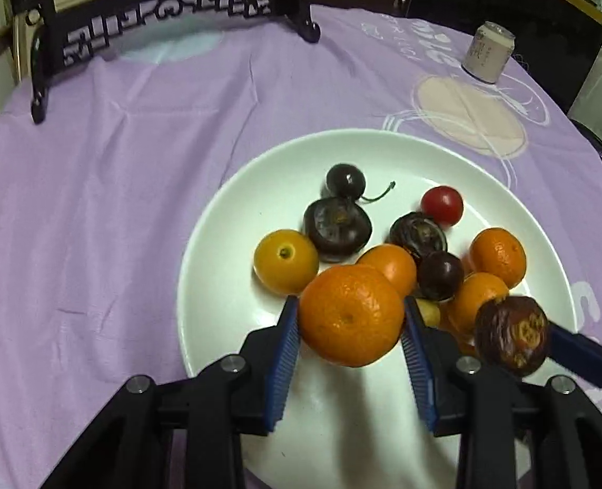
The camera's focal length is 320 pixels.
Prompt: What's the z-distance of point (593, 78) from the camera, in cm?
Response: I'd estimate 91.4 cm.

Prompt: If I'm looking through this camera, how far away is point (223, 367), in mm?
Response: It's about 82 mm away.

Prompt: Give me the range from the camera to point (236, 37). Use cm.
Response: It's 37.3 cm away.

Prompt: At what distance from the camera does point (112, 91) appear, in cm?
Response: 28.0 cm from the camera.

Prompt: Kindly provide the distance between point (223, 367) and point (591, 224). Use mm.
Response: Roughly 387 mm.

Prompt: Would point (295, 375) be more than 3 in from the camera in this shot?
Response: yes

